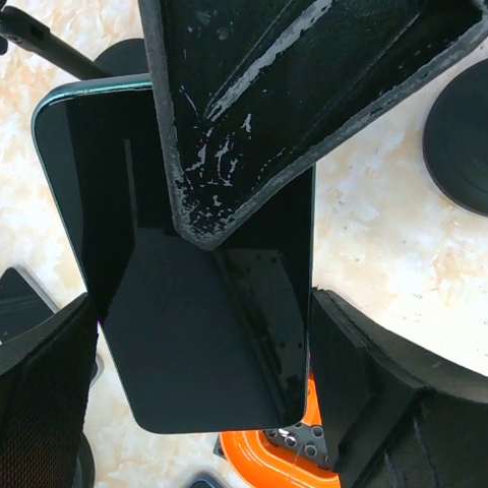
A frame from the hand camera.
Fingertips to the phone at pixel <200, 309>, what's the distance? About 8 millimeters.
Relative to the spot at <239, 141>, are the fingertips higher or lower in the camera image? The fingertips are lower in the camera image.
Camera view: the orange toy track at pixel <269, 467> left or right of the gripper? Right, I think.
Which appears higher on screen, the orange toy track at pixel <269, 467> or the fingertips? The fingertips are higher in the picture.
